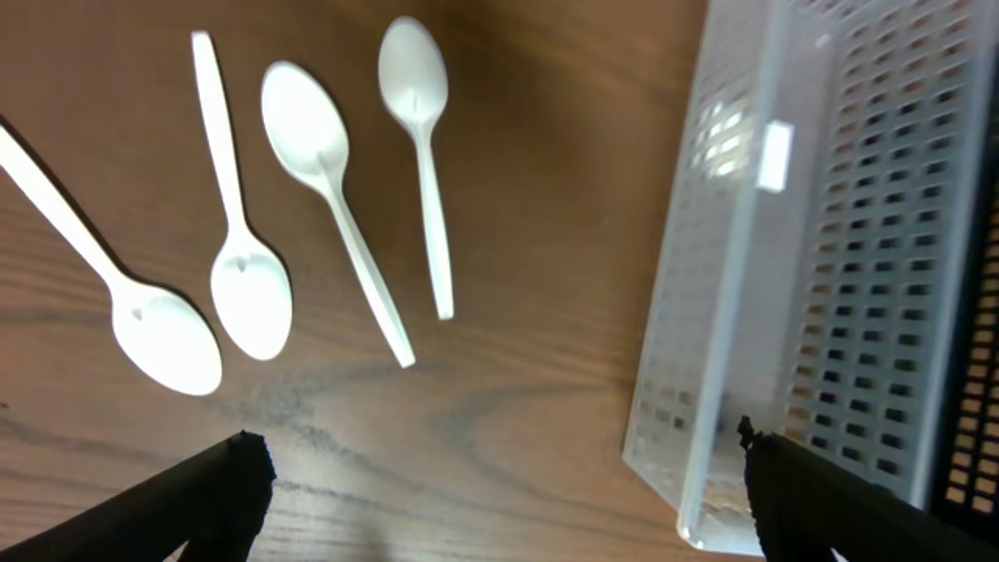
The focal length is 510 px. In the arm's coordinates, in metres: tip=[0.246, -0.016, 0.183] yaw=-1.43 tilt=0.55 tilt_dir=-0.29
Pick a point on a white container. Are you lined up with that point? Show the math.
White container: at (828, 181)
Where the gripper would land: (414, 354)
Gap right in the image ≈ 0.263 m
Gap up in the image ≈ 0.108 m
Image right, in the arm's axes = (cos(yaw), sin(yaw)) = (cos(-1.43), sin(-1.43)) = (0.140, -0.990)
Image up, in the arm's axes = (-sin(yaw), cos(yaw)) = (0.990, 0.140)
Move = gap right * image right + gap up * image up = 0.263 * (0.140, -0.990) + 0.108 * (0.990, 0.140) = (0.144, -0.245) m
New position = tip + move = (0.246, -0.016) + (0.144, -0.245) = (0.390, -0.261) m
Distance to move = sqrt(0.144^2 + (-0.245)^2) = 0.284 m
Lined up (within 0.02 m)? 0.284 >= 0.02, so no
